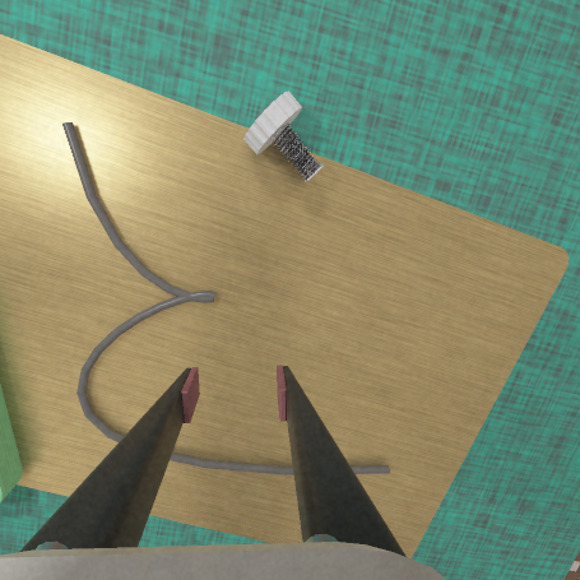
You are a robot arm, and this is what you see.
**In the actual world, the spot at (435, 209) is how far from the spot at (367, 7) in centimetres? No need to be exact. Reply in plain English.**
That's roughly 14 cm.

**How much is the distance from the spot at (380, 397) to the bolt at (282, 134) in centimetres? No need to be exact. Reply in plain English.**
The distance is about 21 cm.

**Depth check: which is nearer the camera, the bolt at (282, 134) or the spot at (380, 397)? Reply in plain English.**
Going with the bolt at (282, 134).

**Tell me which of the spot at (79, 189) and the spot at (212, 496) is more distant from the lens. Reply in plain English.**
It would be the spot at (212, 496).

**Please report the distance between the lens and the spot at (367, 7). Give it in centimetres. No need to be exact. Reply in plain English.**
The spot at (367, 7) sits about 22 cm away.

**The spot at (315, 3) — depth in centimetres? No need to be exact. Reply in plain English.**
Its depth is about 21 cm.

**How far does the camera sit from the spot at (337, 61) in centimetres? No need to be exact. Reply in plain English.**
Looks like 22 cm.

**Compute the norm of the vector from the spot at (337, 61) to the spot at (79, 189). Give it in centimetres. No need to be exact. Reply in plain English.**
Somewhere around 19 cm.

